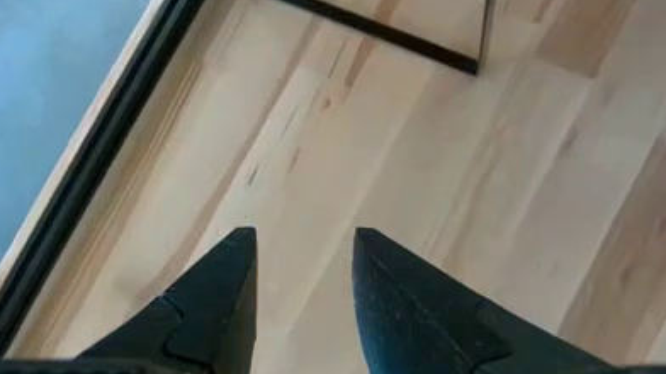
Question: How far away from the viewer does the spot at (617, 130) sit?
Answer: The photo places the spot at (617, 130) at a depth of 0.354 metres.

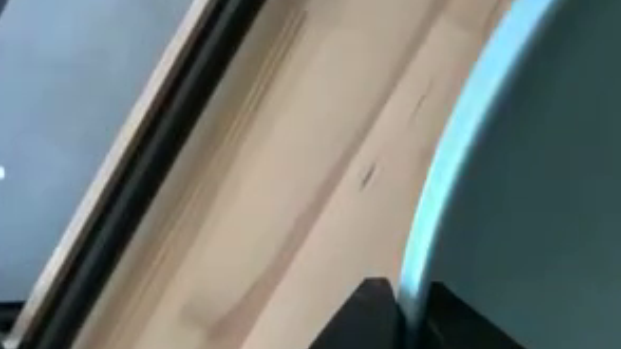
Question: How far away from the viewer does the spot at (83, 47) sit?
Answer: The photo places the spot at (83, 47) at a depth of 1.607 metres.

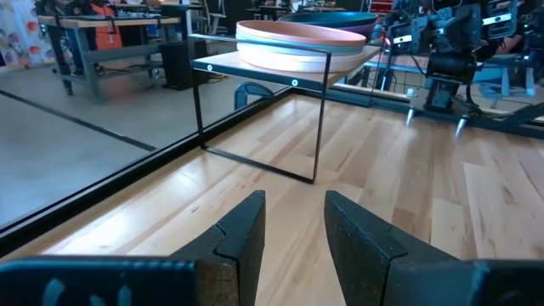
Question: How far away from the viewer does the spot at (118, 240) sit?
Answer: The photo places the spot at (118, 240) at a depth of 0.285 metres.

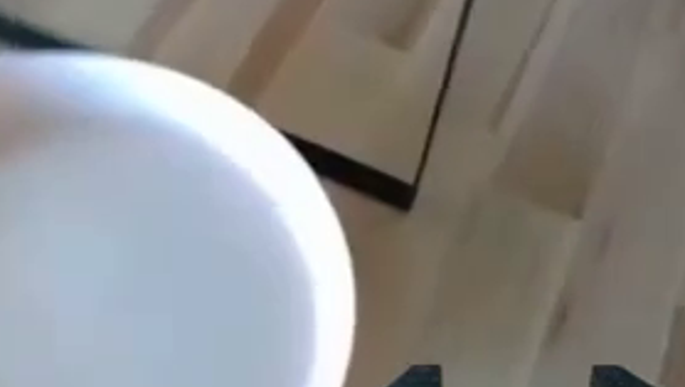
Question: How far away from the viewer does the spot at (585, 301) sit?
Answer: The photo places the spot at (585, 301) at a depth of 0.285 metres.

